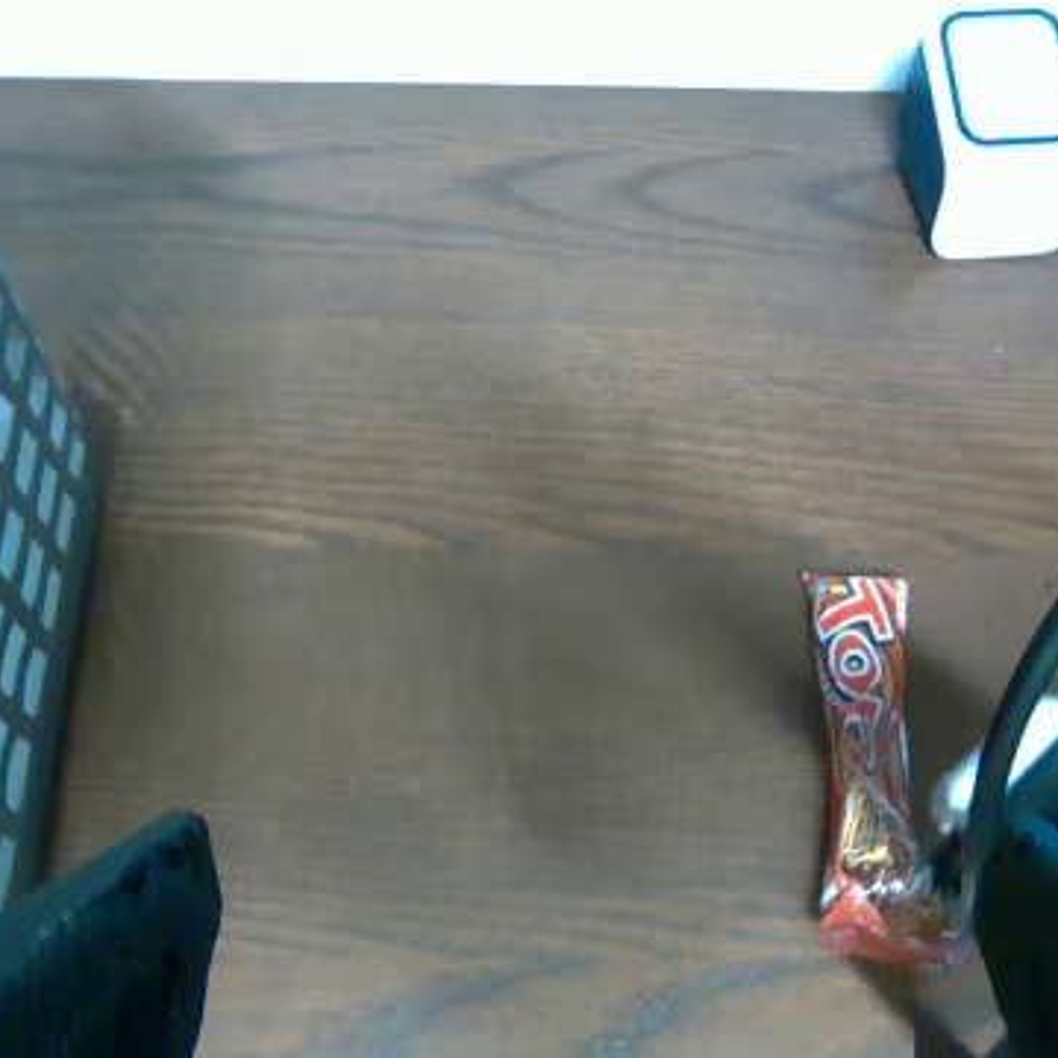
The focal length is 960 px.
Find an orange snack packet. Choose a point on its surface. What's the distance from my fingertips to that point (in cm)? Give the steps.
Where the fingertips would meet: pixel (583, 868), depth ≈ 9.5 cm
Orange snack packet: pixel (883, 909), depth ≈ 35.5 cm
Forward = object depth - fingertip depth = 35.5 - 9.5 = 26.0 cm
Right of the fingertips ≈ 10.9 cm
Down from the fingertips ≈ 10.8 cm
Total distance = √(forward² + right² + down²) = √(26.0² + 10.9² + 10.8²) = 30.2 cm
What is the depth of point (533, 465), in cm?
48.5
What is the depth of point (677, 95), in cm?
62.8
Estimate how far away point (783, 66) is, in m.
0.623
